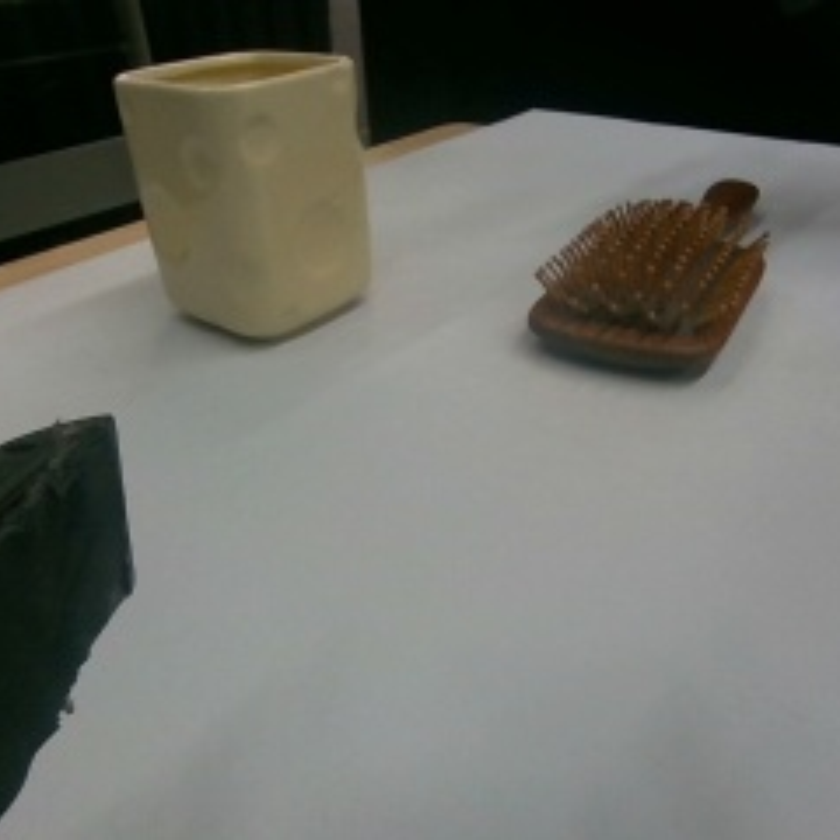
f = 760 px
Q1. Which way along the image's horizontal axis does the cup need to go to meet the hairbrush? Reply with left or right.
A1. right

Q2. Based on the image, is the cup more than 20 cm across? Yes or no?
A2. No.

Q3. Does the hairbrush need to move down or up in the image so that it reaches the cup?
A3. up

